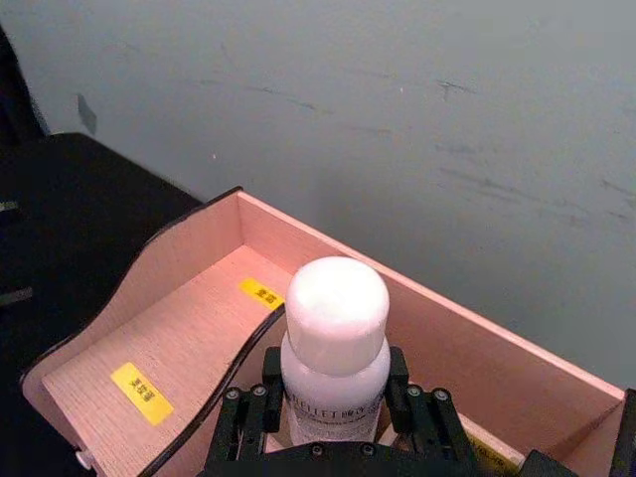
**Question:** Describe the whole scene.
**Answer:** A black gripper holds a white bottle with printed text over a light pinkish wooden organizer with dark edging. Yellow labels are stuck on the organizer's surface. A scuffed grey wall stands behind it, and there is a dark area to the left.

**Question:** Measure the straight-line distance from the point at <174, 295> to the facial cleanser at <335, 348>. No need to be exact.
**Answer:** 0.21 m

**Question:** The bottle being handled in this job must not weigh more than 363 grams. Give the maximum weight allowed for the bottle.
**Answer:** 363 grams

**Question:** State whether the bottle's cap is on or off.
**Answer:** The cap is on the bottle.

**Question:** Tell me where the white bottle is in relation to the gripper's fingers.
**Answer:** The white bottle is between the gripper's two black fingers.

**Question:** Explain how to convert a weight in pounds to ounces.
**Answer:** Multiply the number of pounds by 16 to get ounces.

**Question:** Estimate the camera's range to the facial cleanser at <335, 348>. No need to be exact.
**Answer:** 0.12 m

